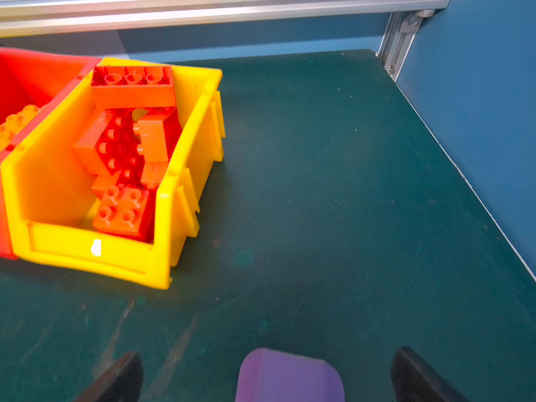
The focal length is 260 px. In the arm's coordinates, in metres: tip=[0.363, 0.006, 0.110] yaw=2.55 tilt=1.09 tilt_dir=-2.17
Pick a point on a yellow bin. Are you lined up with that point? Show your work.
Yellow bin: pixel (52, 203)
Spot straight below the gripper: (254, 389)
Error right in the image ≈ -0.159 m
Error up in the image ≈ 0.117 m
Image right, in the arm's axes = (cos(yaw), sin(yaw)) = (cos(2.55), sin(2.55)) = (-0.830, 0.558)
Image up, in the arm's axes = (-sin(yaw), cos(yaw)) = (-0.558, -0.830)
Move = error right · image right + error up · image up = -0.159 · (-0.830, 0.558) + 0.117 · (-0.558, -0.830) = (0.067, -0.186) m
Goal = tip + move = (0.363, 0.006) + (0.067, -0.186) = (0.430, -0.180) m
Length of the move = √(0.067² + (-0.186)²) = 0.198 m
Lined up (within 0.02 m)? 0.198 ≥ 0.02, so no
